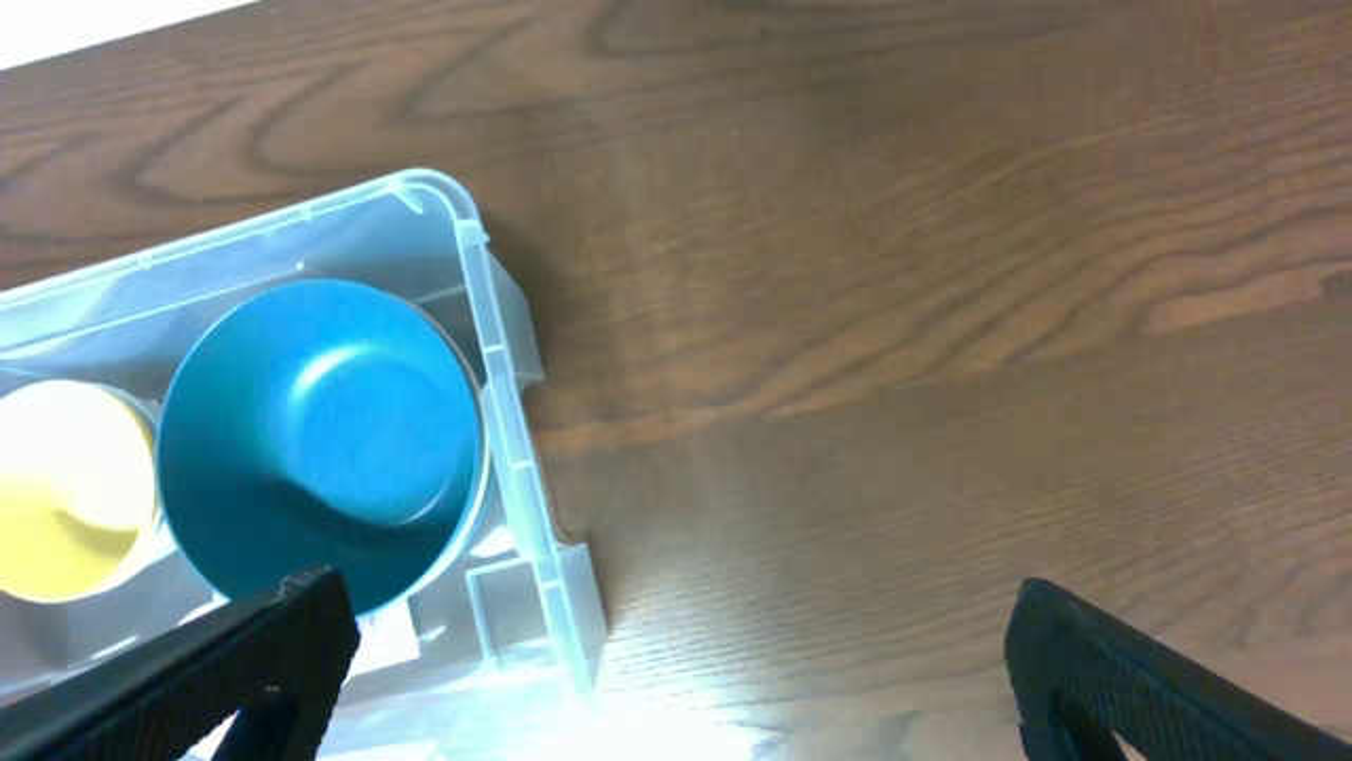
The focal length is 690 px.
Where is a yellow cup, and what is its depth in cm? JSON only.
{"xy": [77, 434], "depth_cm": 38.1}
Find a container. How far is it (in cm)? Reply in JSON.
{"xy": [476, 656], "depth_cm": 41.3}
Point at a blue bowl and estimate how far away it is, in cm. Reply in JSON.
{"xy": [322, 447], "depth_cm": 39.5}
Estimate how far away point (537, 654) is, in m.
0.41
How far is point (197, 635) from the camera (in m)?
0.07
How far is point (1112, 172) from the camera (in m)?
0.40
